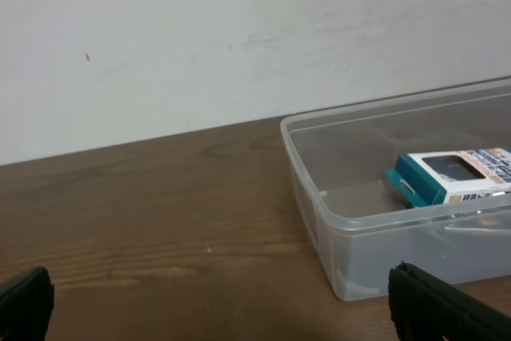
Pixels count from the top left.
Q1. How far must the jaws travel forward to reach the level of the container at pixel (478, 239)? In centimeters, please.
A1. 11.6

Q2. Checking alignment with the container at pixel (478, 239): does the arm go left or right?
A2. right

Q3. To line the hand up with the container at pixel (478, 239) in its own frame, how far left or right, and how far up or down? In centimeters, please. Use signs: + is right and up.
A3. 17.9, -7.8

